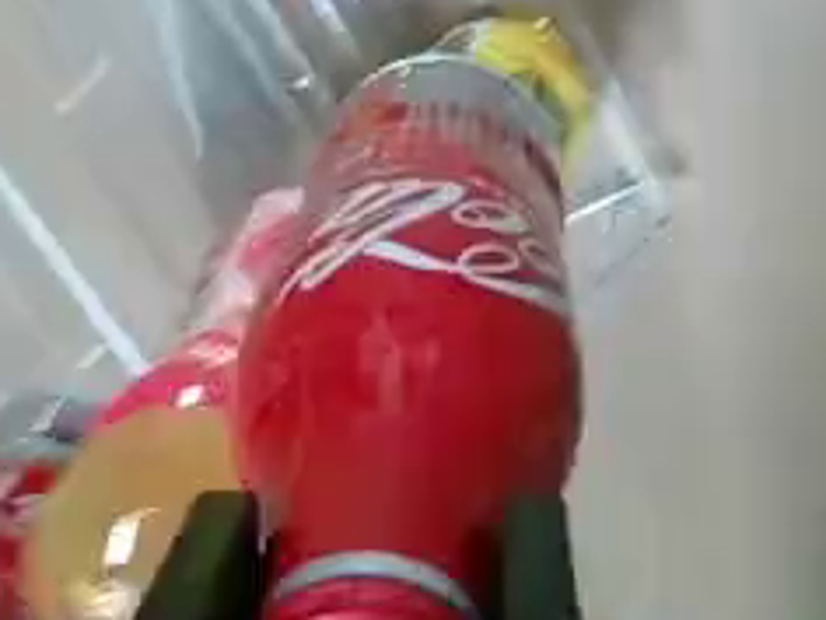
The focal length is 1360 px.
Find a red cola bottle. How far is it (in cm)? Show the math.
Pixel: (404, 397)
Opposite edges: (240, 459), (569, 471)
Apparent size = √((569 − 240)² + (471 − 459)²) = 329 px
True size ≈ 4.1 cm
Distance from the camera = focal length × true size / apparent size = 1360 × 4.1 / 329 = 16.9 cm
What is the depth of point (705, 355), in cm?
57.9
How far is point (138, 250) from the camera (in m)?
0.605
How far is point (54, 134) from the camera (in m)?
0.589
